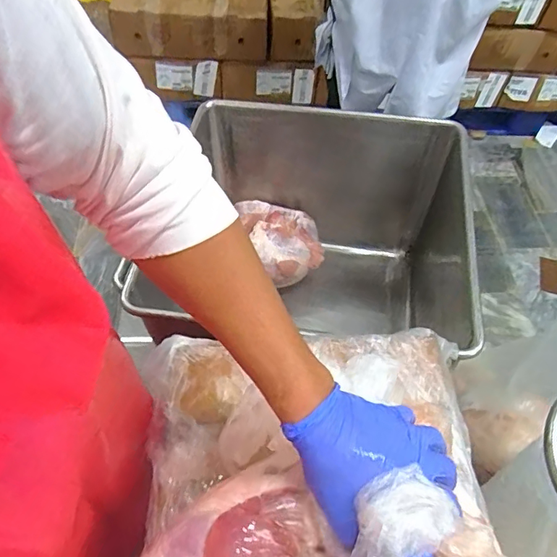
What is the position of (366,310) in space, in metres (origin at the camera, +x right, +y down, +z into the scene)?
(0.261, 0.095, 1.406)

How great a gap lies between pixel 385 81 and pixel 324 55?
0.671 ft

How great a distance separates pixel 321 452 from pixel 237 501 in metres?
0.103

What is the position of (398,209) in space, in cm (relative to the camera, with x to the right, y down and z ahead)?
(36.7, -21.0, 144.9)

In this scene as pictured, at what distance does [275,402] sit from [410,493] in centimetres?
12.1

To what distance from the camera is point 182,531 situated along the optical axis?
0.420 meters

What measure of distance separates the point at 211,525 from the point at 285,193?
1156 mm

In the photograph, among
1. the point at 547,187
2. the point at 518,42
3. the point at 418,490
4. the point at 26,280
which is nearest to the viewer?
the point at 26,280

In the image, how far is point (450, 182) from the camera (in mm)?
1253

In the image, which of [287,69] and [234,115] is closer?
[234,115]

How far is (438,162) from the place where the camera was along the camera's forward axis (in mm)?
1239

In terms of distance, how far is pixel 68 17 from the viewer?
0.262m

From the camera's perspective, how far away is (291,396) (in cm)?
37.8

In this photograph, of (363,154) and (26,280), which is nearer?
(26,280)

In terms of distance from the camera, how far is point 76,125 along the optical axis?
27.9 cm

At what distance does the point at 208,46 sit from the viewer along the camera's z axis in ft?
6.086

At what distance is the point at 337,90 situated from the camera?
4.527 ft

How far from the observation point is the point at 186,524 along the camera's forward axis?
42.6 cm

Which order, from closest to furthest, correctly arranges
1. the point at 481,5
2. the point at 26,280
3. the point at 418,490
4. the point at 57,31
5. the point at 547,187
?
the point at 26,280, the point at 57,31, the point at 418,490, the point at 481,5, the point at 547,187

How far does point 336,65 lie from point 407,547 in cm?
125.1

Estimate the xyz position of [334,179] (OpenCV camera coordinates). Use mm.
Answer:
(169, -297, 1418)

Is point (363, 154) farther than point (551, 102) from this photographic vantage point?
No

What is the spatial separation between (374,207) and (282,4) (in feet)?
2.986
